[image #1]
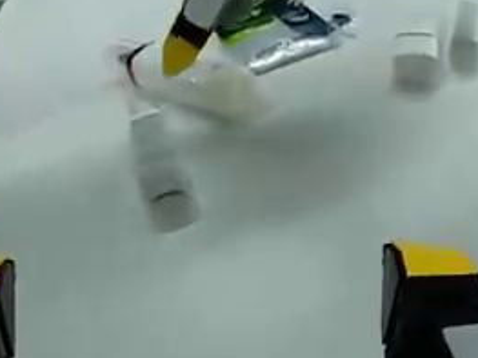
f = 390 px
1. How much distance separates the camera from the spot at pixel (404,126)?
Approximately 284 mm.
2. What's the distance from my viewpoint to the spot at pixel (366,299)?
Approximately 208 mm.
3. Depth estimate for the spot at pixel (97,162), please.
Approximately 319 mm.
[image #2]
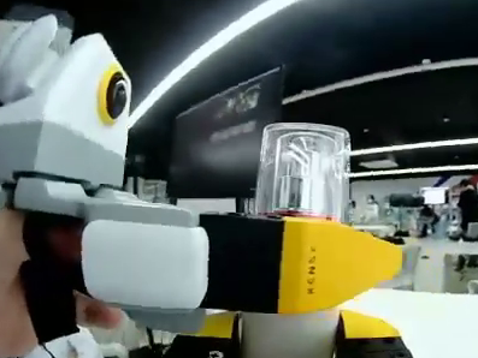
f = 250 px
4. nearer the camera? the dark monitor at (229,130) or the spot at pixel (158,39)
The dark monitor at (229,130).
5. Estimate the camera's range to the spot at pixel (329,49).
Approximately 2387 mm.
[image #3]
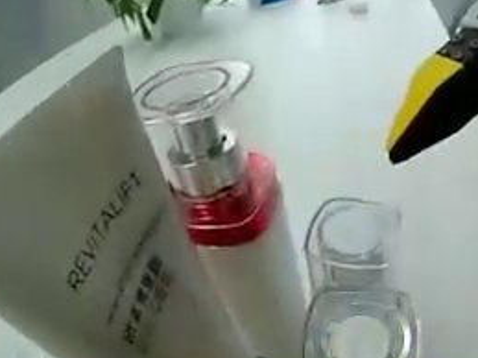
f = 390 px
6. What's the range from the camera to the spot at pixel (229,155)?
Approximately 118 mm.
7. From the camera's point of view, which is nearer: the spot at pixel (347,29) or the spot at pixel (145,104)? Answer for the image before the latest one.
The spot at pixel (347,29).
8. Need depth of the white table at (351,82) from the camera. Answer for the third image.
Approximately 490 mm.
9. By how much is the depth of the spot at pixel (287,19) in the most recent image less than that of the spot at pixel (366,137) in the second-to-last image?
3553 mm.
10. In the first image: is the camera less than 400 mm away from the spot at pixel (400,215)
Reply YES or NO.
YES.
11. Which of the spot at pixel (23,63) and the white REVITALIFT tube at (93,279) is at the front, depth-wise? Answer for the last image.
The white REVITALIFT tube at (93,279).
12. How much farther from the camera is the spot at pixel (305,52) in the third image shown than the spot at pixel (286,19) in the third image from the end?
210 mm.
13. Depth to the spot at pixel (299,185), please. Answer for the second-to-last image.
Approximately 97 mm.
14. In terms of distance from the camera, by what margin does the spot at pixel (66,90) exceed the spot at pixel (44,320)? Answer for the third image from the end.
Approximately 181 mm.
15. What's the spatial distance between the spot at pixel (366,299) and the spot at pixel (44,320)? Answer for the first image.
Approximately 199 mm.
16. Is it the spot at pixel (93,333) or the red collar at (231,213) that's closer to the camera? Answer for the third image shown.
The spot at pixel (93,333).
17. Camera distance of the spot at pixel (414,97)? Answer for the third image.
Approximately 141 mm.
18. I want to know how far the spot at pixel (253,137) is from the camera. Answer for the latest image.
Approximately 418 mm.
